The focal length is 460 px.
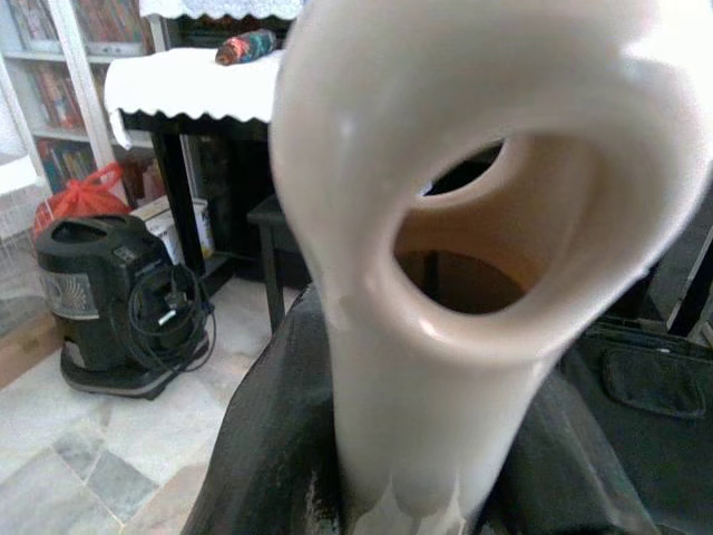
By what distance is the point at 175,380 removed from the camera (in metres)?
1.127

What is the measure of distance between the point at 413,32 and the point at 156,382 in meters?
1.148

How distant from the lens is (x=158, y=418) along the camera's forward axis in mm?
1024

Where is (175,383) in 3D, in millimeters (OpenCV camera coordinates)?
(-465, 307, 1117)

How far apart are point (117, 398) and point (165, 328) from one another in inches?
8.69

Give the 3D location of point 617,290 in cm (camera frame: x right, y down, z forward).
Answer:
(3.6, 0.4, 6.3)

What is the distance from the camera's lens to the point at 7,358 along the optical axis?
3.554 ft

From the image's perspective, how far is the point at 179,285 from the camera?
1036 mm

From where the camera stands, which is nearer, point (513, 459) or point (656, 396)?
point (513, 459)

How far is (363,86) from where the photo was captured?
0.156 feet

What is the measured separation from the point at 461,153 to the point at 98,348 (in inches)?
45.39

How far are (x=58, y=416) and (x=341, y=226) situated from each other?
1244mm

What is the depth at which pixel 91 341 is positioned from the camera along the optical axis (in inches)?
39.51

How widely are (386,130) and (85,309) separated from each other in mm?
1113

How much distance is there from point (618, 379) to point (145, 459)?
0.988 metres

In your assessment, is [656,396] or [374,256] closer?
[374,256]

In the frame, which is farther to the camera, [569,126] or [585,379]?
[585,379]

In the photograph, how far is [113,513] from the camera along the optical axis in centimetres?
84.7

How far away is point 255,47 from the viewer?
0.992 metres

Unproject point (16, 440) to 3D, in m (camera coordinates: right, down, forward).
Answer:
(-0.749, 0.390, 0.967)

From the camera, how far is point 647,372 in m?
0.903
